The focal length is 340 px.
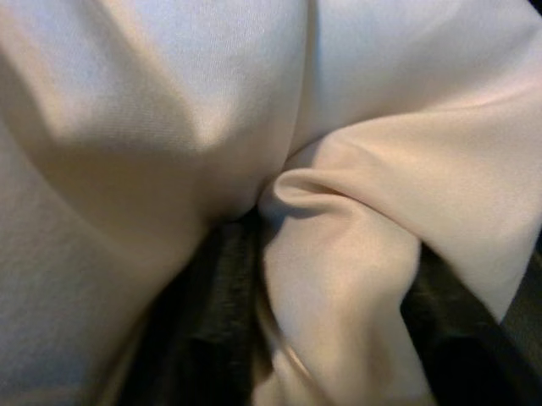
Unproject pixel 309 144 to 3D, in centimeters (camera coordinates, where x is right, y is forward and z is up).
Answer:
(1.0, 8.8, 1.4)

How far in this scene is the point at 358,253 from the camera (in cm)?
6.5

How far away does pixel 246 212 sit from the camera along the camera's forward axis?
87mm

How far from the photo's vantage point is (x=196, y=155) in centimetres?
6.4

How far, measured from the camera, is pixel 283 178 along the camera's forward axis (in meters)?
0.079

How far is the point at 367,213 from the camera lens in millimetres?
71

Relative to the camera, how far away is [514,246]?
0.072m

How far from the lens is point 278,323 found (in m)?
0.069

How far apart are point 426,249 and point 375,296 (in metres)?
0.020

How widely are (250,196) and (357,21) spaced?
1.80 inches

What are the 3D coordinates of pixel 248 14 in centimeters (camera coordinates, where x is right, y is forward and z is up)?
(-0.4, 6.3, 3.4)

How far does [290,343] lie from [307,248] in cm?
1.9

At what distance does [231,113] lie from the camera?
0.064 meters

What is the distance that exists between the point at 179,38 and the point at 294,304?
54 millimetres

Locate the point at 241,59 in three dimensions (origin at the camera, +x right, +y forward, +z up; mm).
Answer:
(-5, 63, 26)

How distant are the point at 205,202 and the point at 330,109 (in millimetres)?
37

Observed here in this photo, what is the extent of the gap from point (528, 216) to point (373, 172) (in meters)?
0.034

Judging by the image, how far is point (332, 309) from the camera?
0.204 feet
